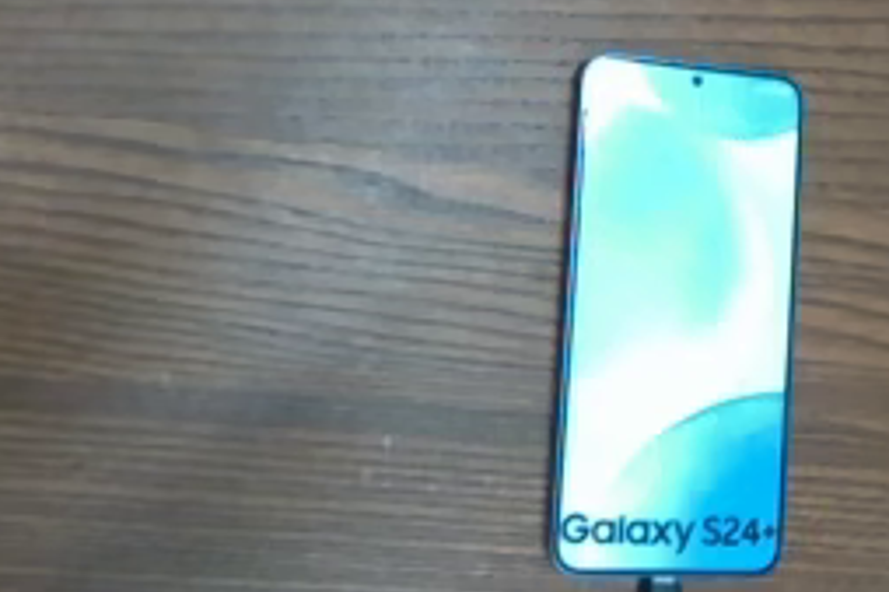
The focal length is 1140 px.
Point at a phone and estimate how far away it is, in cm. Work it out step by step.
Location: (670, 488)
Opposite edges: (664, 573), (691, 63)
Apparent size = sqrt((691 - 664)^2 + (573 - 63)^2) = 511 px
Actual size ≈ 15.7 cm
Depth = focal length * actual size / apparent size = 1140 * 15.7 / 511 = 35.0 cm
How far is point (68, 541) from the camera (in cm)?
31.1
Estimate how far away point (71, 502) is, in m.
0.312
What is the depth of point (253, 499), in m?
0.324
